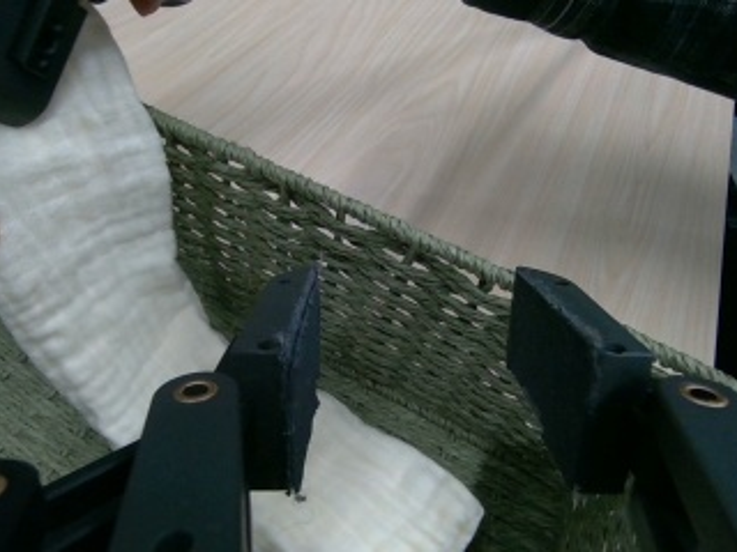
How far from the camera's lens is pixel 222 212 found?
21.2 centimetres

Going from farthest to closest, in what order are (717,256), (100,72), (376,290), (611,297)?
(717,256) → (611,297) → (376,290) → (100,72)

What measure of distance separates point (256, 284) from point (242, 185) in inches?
2.42

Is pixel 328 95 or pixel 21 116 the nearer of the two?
pixel 21 116

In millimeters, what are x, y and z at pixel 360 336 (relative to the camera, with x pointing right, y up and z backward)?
(-4, -28, -231)

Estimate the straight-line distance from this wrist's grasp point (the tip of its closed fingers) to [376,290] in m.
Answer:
0.09

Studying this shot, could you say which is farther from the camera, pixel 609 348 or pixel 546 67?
pixel 546 67

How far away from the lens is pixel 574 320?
8.0cm

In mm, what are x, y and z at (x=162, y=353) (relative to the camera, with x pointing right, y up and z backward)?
(-77, -29, -187)

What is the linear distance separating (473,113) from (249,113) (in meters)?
0.18

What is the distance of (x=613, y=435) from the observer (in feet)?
0.25

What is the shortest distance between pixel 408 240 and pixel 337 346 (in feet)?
0.32

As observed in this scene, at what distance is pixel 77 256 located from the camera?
0.16 metres

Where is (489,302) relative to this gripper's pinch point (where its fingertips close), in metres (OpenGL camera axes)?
(0.031, -0.002, -0.059)

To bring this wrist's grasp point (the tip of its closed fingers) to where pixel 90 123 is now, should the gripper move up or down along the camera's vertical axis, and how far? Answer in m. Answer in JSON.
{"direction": "up", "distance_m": 0.056}

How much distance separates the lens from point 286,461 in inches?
3.00

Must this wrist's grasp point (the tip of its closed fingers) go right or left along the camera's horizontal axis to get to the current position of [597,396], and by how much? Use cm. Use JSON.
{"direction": "right", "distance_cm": 2.3}

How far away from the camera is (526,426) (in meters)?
0.22

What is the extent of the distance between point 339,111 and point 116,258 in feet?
0.86

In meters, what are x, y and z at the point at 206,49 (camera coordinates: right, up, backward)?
(-0.137, 0.192, -0.422)

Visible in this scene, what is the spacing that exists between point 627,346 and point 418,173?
0.30 meters

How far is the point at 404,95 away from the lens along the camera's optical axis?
0.41 metres

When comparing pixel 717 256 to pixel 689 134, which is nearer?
pixel 717 256

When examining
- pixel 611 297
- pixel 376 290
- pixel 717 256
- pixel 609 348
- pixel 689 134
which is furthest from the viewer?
pixel 689 134

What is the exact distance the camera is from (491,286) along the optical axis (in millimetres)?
168

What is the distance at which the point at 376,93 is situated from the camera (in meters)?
0.41

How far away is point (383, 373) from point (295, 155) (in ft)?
0.61
